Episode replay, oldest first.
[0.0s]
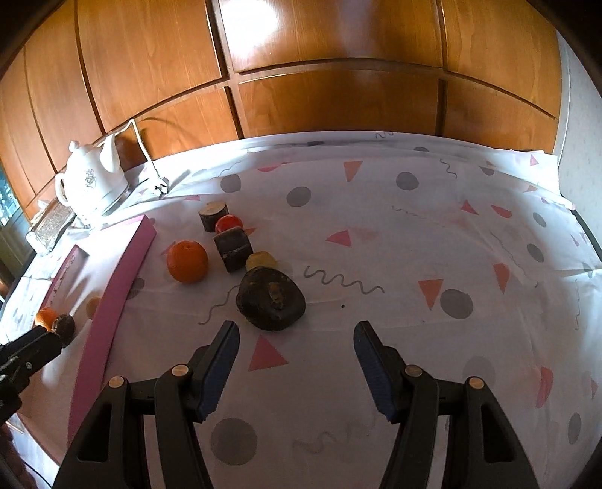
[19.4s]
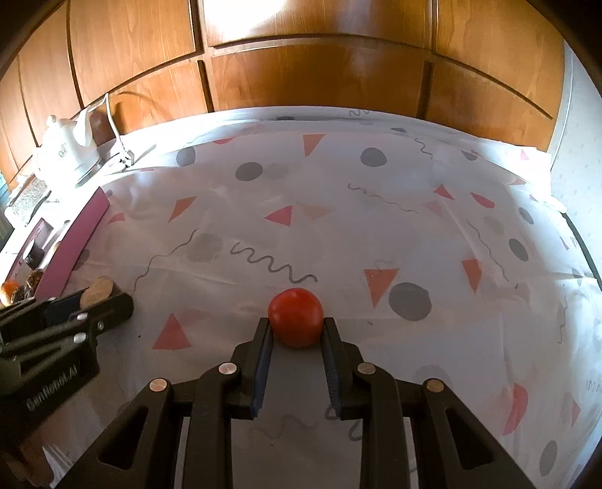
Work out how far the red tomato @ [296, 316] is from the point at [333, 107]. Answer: ~35.6 centimeters
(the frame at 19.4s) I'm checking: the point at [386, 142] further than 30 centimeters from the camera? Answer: no
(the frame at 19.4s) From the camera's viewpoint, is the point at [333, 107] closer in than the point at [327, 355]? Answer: no
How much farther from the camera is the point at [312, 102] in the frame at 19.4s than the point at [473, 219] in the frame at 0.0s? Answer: 11.7 centimeters
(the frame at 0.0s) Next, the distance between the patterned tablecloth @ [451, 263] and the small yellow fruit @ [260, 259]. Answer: ~17.0 centimeters
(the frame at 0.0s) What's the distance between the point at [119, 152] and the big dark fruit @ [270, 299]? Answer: ~60.0 centimeters
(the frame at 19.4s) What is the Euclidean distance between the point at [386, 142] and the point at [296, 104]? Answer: ~19.8 centimeters
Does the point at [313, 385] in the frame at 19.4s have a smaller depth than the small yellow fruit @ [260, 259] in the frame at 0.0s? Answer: yes
